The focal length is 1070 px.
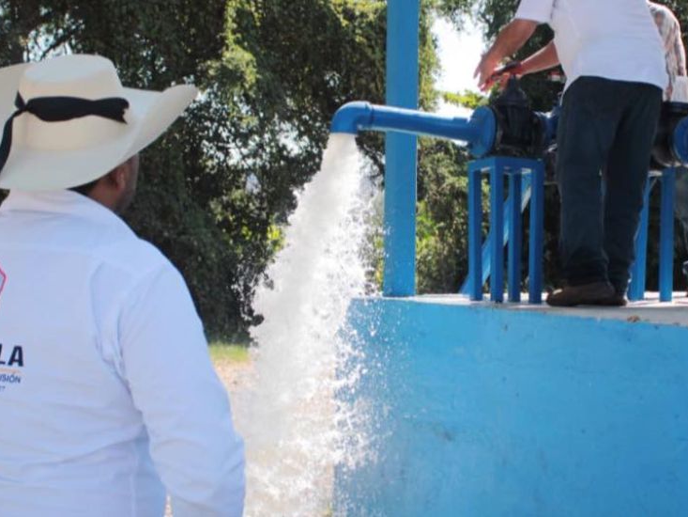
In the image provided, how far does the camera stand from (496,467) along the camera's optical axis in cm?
293

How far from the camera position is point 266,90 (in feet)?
42.3

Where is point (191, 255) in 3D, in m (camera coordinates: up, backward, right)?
(0.04, -12.85, -1.84)

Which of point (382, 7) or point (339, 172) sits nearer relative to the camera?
point (339, 172)

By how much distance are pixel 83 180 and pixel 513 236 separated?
2017mm

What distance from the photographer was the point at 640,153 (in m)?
3.09

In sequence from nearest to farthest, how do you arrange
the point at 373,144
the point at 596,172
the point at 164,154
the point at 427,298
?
1. the point at 596,172
2. the point at 427,298
3. the point at 164,154
4. the point at 373,144

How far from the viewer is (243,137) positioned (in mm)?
13610

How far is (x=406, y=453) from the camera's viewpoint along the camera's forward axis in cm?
362

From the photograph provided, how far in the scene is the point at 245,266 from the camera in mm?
13634

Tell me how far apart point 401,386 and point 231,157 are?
1066 cm

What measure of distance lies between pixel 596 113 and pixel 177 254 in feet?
33.6

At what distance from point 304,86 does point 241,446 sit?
41.4 ft

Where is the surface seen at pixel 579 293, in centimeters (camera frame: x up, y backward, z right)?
(-10, -293, 64)

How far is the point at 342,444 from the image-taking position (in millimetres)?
4174

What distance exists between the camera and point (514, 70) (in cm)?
360

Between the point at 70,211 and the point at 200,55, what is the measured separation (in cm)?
1186

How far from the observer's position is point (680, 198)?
423 cm

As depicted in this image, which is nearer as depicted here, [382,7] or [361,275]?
[361,275]

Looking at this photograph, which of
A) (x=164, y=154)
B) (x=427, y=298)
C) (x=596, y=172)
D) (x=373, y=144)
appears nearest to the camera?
(x=596, y=172)

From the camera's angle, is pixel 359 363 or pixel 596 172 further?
pixel 359 363

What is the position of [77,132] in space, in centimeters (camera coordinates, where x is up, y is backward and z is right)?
(20, -166, -42)

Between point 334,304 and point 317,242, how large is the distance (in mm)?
249
